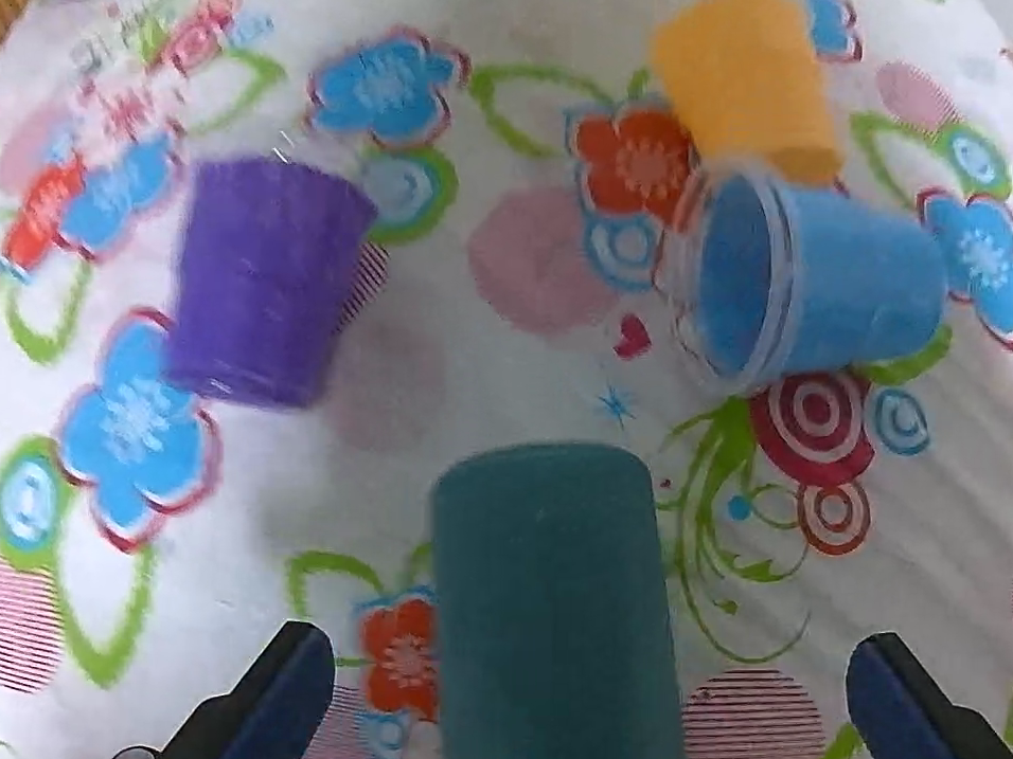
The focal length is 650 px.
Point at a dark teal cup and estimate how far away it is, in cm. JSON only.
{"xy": [558, 689], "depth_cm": 15.0}
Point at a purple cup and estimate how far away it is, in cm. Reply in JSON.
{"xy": [270, 254], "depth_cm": 17.1}
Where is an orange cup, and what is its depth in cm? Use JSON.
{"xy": [735, 64], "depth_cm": 20.7}
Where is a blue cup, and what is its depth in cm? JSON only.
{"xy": [805, 278], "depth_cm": 17.1}
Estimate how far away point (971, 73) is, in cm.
29.9
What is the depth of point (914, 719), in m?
0.09
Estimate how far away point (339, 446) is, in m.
0.22
